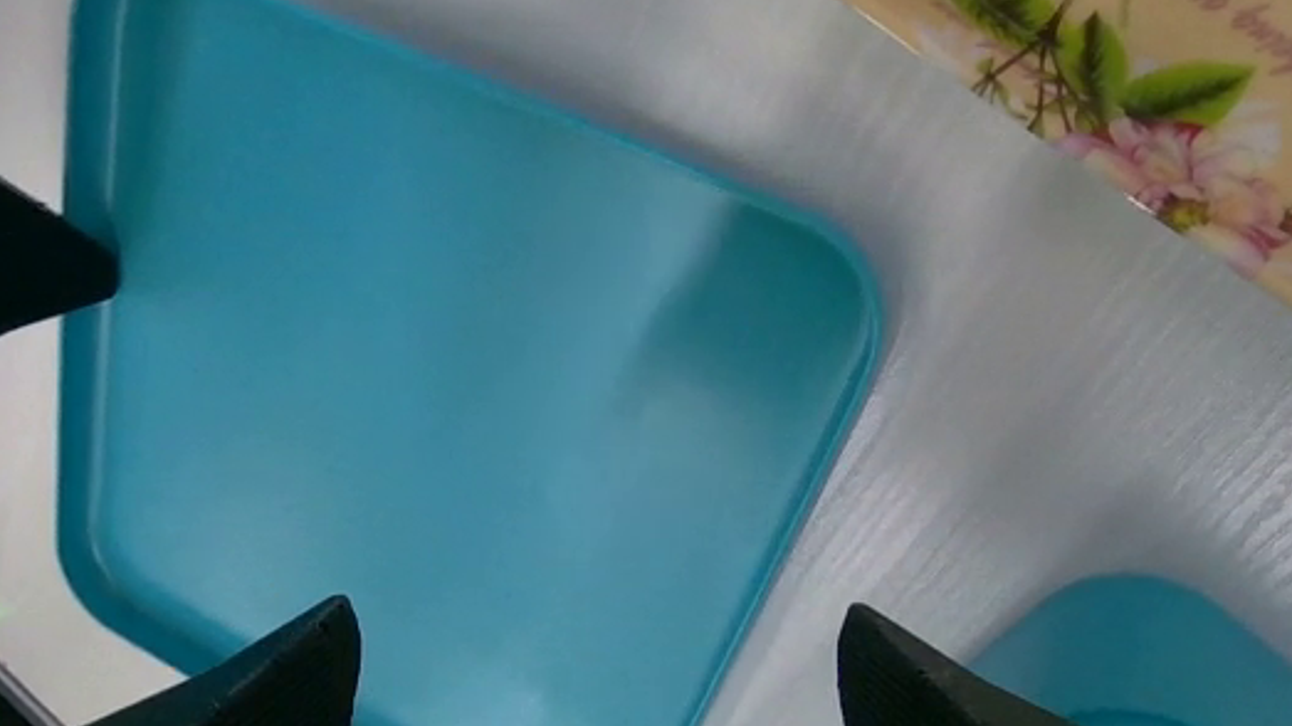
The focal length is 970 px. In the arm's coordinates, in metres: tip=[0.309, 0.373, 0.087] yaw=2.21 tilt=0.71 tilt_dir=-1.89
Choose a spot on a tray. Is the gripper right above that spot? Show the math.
Tray: at (448, 359)
Where the gripper would land: (746, 501)
Offset right in the image ≈ -0.076 m
Offset up in the image ≈ 0.025 m
Image right, in the arm's axes = (cos(yaw), sin(yaw)) = (cos(2.21), sin(2.21)) = (-0.597, 0.803)
Image up, in the arm's axes = (-sin(yaw), cos(yaw)) = (-0.803, -0.597)
Move = offset right · image right + offset up · image up = -0.076 · (-0.597, 0.803) + 0.025 · (-0.803, -0.597) = (0.025, -0.076) m
Goal = tip + move = (0.309, 0.373) + (0.025, -0.076) = (0.334, 0.297) m
Length of the move = √(0.025² + (-0.076)²) = 0.080 m
Lined up (within 0.02 m)? 0.080 ≥ 0.02, so no
